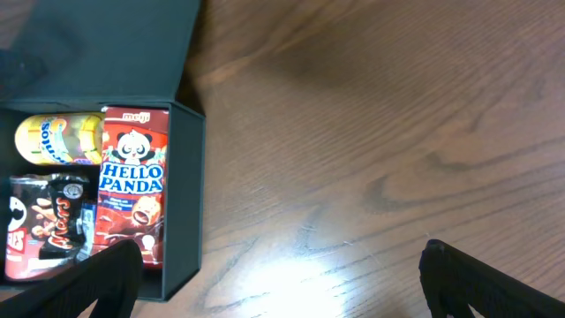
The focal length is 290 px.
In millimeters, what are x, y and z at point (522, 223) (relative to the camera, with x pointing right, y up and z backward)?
(257, -69, -301)

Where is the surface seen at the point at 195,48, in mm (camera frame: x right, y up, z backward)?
(-102, 133, -347)

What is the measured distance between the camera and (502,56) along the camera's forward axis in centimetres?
31.0

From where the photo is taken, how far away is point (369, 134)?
32.2 centimetres

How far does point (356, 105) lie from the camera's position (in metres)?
0.324

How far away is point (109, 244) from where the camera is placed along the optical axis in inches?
10.19

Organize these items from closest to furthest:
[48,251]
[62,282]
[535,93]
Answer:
[62,282] → [48,251] → [535,93]

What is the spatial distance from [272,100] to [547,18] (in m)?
0.309

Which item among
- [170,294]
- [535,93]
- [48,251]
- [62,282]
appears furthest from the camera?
[535,93]

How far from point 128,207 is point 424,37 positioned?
0.355 meters

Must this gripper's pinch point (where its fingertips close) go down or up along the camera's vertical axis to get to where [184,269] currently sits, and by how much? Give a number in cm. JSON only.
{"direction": "down", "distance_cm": 7.9}

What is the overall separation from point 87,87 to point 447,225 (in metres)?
0.397

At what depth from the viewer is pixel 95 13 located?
0.339 m

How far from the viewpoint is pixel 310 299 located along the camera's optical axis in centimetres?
32.2

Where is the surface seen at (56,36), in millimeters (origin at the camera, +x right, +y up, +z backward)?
(-255, 139, -325)

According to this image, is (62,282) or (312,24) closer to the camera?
(62,282)

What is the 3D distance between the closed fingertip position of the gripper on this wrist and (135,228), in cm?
21.3

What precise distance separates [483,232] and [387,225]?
101mm

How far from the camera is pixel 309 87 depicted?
33.1 cm

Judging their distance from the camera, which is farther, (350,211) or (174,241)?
(350,211)

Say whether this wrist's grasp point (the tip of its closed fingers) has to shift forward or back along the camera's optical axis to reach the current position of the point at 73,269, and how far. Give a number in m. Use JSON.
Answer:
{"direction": "back", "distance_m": 0.024}

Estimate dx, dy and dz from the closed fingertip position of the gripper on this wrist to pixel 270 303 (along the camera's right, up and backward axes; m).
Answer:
(-0.010, -0.132, -0.231)

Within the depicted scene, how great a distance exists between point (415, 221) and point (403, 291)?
77 mm

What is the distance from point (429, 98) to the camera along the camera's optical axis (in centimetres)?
31.6

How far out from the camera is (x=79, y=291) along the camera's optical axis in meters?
0.067

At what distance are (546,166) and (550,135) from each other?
0.033 meters
